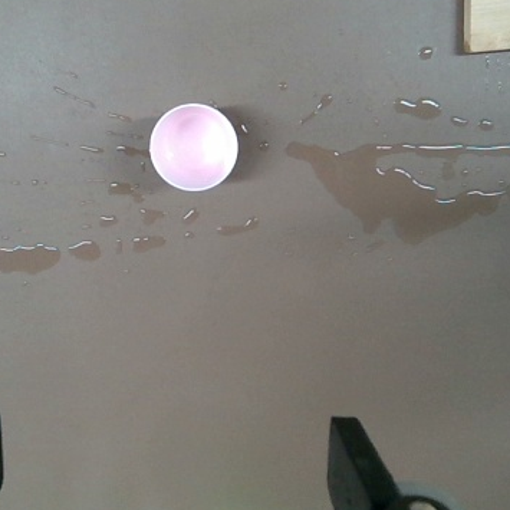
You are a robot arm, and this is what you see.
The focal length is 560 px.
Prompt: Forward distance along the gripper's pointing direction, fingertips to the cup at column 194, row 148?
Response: Depth-wise, along the approach, the cup at column 194, row 148 lies in front of the fingers by 0.403 meters.

